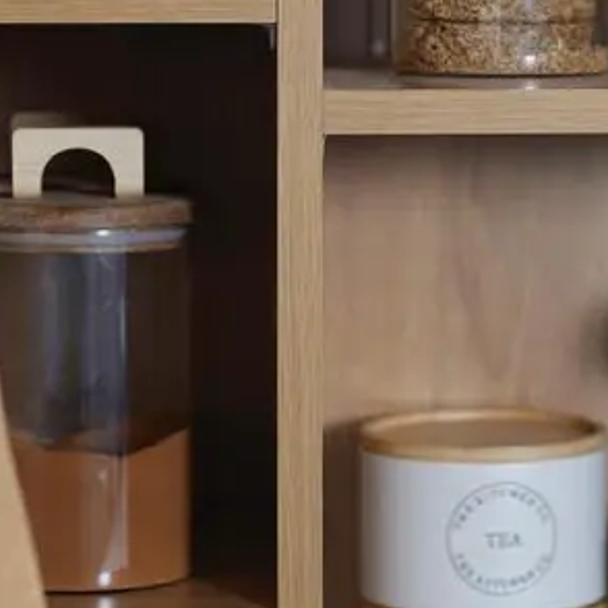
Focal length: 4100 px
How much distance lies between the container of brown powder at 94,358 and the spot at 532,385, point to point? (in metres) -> About 0.26 m.
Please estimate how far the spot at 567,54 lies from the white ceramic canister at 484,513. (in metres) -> About 0.22 m.
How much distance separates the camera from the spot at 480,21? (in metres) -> About 1.82 m.
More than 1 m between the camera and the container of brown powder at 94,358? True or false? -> True.
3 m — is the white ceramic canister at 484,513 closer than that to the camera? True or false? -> True.
